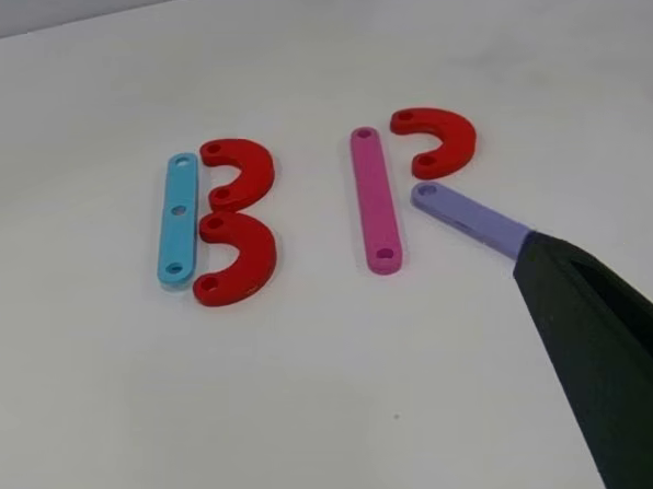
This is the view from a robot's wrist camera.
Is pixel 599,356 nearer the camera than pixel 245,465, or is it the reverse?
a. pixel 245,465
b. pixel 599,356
b
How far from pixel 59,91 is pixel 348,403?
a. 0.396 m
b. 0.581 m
a
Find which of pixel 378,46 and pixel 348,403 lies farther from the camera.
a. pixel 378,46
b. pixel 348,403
a
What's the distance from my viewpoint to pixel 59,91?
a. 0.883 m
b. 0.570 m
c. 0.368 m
b
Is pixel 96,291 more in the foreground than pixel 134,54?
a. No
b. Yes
b
